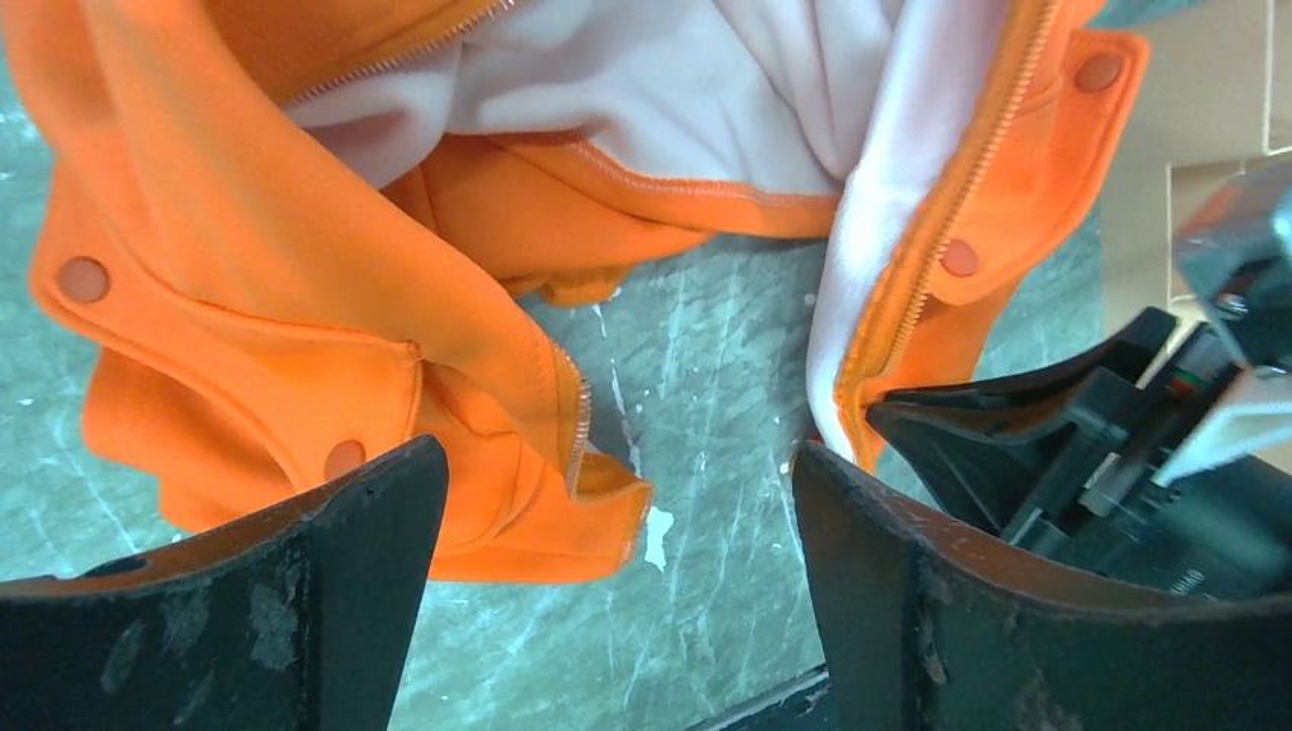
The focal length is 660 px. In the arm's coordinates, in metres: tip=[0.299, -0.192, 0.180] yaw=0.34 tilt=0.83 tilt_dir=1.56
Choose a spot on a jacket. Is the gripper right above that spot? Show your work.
Jacket: at (634, 143)
Going straight down, the gripper lands at: (506, 362)
Error right in the image ≈ 0.041 m
Error up in the image ≈ 0.092 m
Image right, in the arm's axes = (cos(yaw), sin(yaw)) = (cos(0.34), sin(0.34)) = (0.943, 0.333)
Image up, in the arm's axes = (-sin(yaw), cos(yaw)) = (-0.333, 0.943)
Move = error right * image right + error up * image up = 0.041 * (0.943, 0.333) + 0.092 * (-0.333, 0.943) = (0.008, 0.100) m
New position = tip + move = (0.299, -0.192) + (0.008, 0.100) = (0.307, -0.092) m
Distance to move = sqrt(0.008^2 + 0.100^2) = 0.100 m
Lined up (within 0.02 m)? 0.100 >= 0.02, so no
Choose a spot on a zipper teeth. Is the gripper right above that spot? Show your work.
Zipper teeth: at (320, 90)
Going straight down, the gripper lands at: (506, 362)
Error right in the image ≈ -0.066 m
Error up in the image ≈ 0.092 m
Image right, in the arm's axes = (cos(yaw), sin(yaw)) = (cos(0.34), sin(0.34)) = (0.943, 0.333)
Image up, in the arm's axes = (-sin(yaw), cos(yaw)) = (-0.333, 0.943)
Move = error right * image right + error up * image up = -0.066 * (0.943, 0.333) + 0.092 * (-0.333, 0.943) = (-0.093, 0.065) m
New position = tip + move = (0.299, -0.192) + (-0.093, 0.065) = (0.206, -0.127) m
Distance to move = sqrt((-0.093)^2 + 0.065^2) = 0.113 m
Lined up (within 0.02 m)? 0.113 >= 0.02, so no
